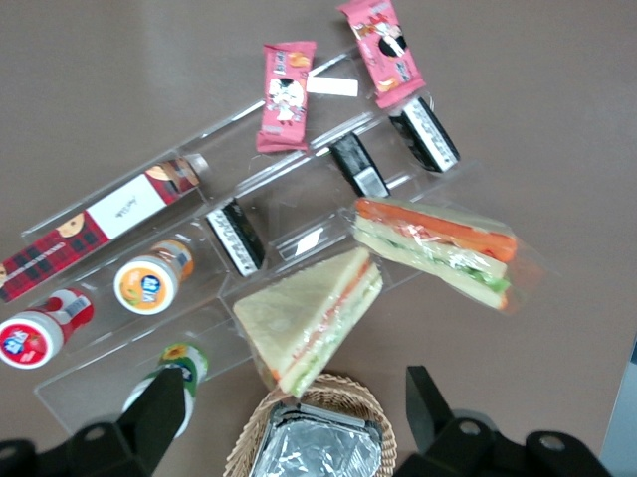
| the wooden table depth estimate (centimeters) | Not visible. |
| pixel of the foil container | (318, 447) |
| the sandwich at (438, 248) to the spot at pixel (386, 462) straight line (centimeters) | 39.6 |
